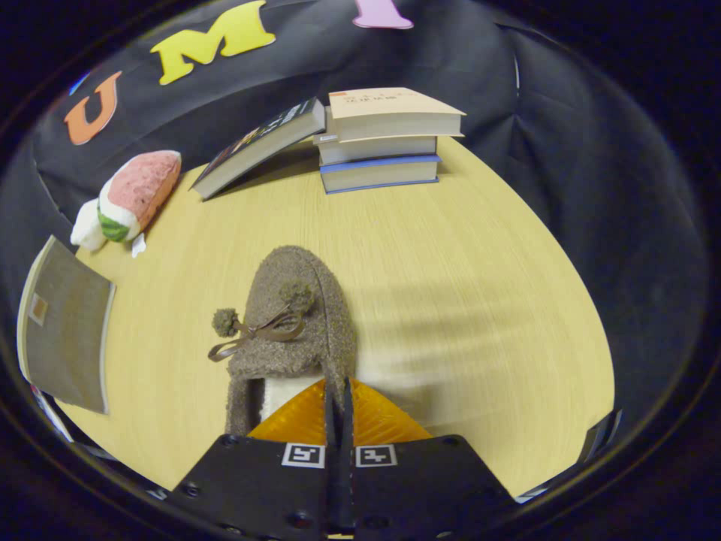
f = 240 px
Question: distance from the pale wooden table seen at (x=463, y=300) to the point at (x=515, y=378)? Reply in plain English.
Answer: The pale wooden table seen at (x=463, y=300) and the point at (x=515, y=378) sit about 3.8 inches from each other.

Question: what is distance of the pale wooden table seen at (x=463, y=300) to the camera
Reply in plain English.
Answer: The pale wooden table seen at (x=463, y=300) appears at a camera distance of 8.0 inches.

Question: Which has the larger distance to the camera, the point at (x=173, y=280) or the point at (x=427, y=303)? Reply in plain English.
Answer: Of the point at (x=173, y=280) and the point at (x=427, y=303), the camera is farther from the point at (x=173, y=280).

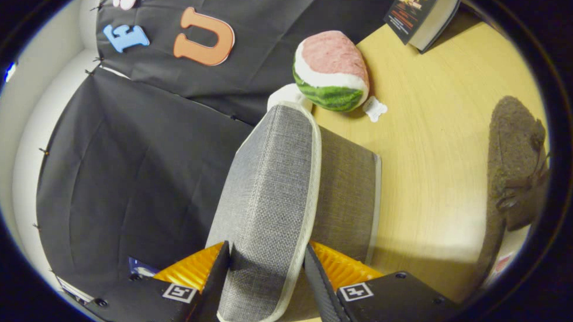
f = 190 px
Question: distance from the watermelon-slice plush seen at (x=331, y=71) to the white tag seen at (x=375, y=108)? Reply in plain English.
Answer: The watermelon-slice plush seen at (x=331, y=71) and the white tag seen at (x=375, y=108) sit about 4.6 inches from each other.

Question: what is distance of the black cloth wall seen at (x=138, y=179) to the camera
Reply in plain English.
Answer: The black cloth wall seen at (x=138, y=179) appears at a camera distance of 32.5 inches.

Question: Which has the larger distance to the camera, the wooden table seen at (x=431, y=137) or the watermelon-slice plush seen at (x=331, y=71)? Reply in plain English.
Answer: Of the wooden table seen at (x=431, y=137) and the watermelon-slice plush seen at (x=331, y=71), the camera is farther from the watermelon-slice plush.

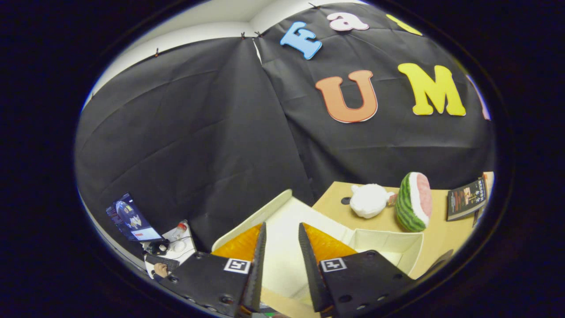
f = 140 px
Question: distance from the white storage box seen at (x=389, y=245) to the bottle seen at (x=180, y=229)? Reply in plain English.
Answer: The white storage box seen at (x=389, y=245) and the bottle seen at (x=180, y=229) sit about 45.5 inches from each other.

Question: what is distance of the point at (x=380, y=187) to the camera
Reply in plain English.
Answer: The point at (x=380, y=187) appears at a camera distance of 18.3 inches.

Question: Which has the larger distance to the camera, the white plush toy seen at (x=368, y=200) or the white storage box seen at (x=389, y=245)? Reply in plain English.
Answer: Of the white plush toy seen at (x=368, y=200) and the white storage box seen at (x=389, y=245), the camera is farther from the white plush toy.

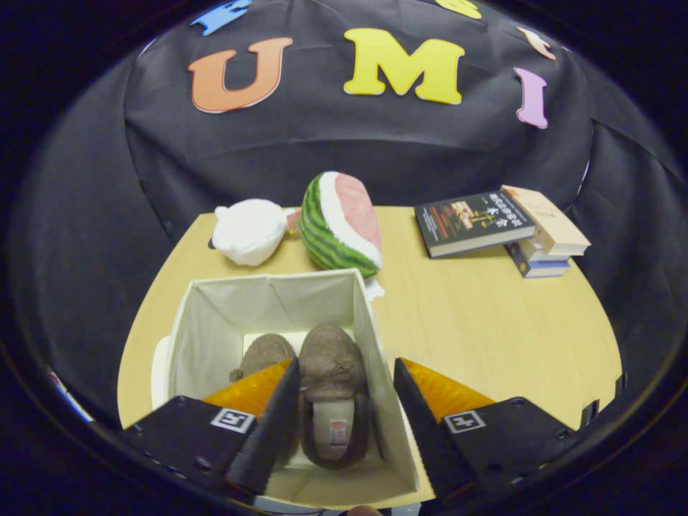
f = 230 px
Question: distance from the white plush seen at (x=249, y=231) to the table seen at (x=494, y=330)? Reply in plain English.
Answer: The white plush seen at (x=249, y=231) and the table seen at (x=494, y=330) sit about 20.0 inches from each other.

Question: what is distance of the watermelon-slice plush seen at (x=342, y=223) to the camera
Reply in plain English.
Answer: The watermelon-slice plush seen at (x=342, y=223) appears at a camera distance of 15.0 inches.

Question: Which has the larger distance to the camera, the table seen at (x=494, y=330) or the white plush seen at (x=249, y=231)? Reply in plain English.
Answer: Of the table seen at (x=494, y=330) and the white plush seen at (x=249, y=231), the camera is farther from the white plush.

